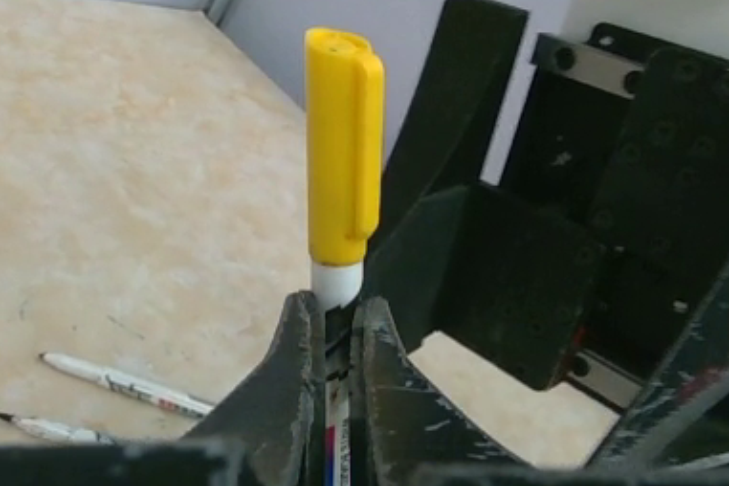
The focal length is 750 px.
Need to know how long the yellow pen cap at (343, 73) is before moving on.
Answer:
4cm
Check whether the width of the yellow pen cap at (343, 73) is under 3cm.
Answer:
yep
